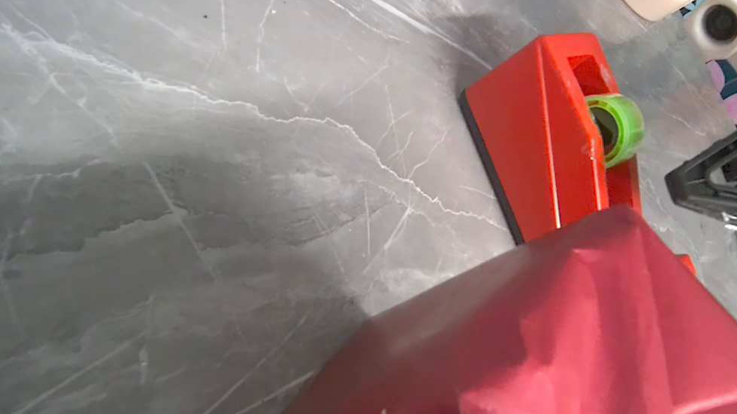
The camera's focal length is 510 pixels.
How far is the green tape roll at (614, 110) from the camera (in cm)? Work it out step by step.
Real span ~ 3.4 cm
Edge pixels: (610, 94), (629, 157)
Span in pixels = sqrt((629 - 610)**2 + (157 - 94)**2) = 66 px
Distance = focal length * real span / span in pixels = 510 * 3.4 / 66 = 26.3 cm
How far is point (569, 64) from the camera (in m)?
0.28
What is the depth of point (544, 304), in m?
0.11
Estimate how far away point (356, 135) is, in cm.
26.3
